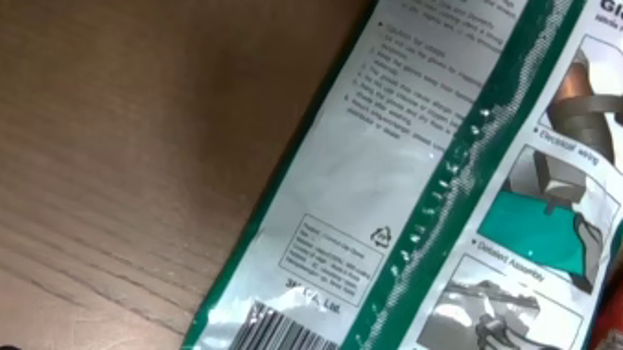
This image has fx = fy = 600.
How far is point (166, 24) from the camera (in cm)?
24.0
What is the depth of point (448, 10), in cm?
23.2
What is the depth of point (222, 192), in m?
0.239
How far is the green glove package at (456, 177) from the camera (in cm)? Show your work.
Actual size ≈ 12.7 cm
Edge pixels: (318, 103), (610, 261)
Size in the image = √((610 - 318)² + (261 - 103)²) = 332 px
Depth = focal length × actual size / size in the image = 600 × 12.7 / 332 = 23.0 cm
